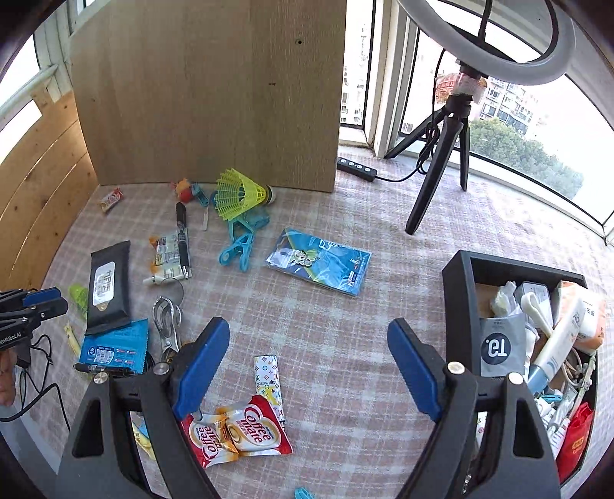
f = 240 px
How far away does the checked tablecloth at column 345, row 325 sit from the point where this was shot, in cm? Roughly 21.5 cm.
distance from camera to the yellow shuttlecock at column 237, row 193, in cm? Roughly 28.4 cm.
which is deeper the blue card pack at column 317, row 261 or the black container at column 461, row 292 The blue card pack.
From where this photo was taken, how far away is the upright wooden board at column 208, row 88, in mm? Roughly 215 mm.
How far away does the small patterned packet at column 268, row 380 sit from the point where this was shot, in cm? Roughly 18.7 cm.
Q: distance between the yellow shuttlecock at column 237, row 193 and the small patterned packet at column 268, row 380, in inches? Roughly 8.7 in.
